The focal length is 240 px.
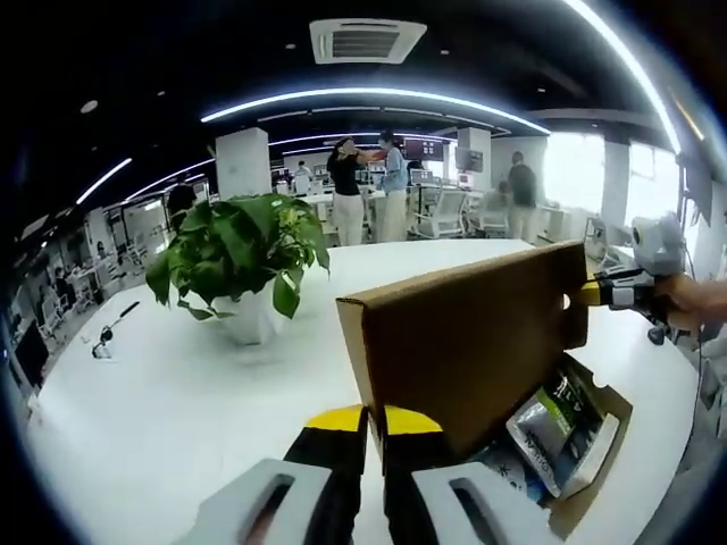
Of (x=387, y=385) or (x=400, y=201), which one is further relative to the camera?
(x=400, y=201)

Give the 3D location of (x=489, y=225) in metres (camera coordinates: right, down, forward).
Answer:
(1.495, -0.906, 2.786)

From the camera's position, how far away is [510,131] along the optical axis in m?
3.918

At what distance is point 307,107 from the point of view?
3.458 metres

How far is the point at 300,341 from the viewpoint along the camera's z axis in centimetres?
45.5

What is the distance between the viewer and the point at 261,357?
1.345ft

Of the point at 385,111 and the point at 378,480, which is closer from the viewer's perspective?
the point at 378,480

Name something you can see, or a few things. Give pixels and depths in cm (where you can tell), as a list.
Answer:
- brown cardboard shoe box [582,496]
- dark pouch [553,422]: 18.3 cm
- potted green plant [235,256]: 27.9 cm

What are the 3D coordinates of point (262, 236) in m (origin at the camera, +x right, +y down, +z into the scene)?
(-0.161, -0.083, 0.311)

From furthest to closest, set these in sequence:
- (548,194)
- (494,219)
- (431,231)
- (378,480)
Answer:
(548,194) > (494,219) > (431,231) > (378,480)

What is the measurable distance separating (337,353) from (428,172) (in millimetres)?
3274

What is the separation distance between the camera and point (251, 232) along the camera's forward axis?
1.009 feet

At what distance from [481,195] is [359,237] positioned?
175.1cm

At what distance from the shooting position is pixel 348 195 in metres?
2.436

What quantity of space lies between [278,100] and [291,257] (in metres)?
4.350

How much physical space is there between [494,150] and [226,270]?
629.7 cm

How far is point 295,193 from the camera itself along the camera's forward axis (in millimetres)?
4639

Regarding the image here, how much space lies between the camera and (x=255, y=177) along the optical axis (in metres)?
4.359
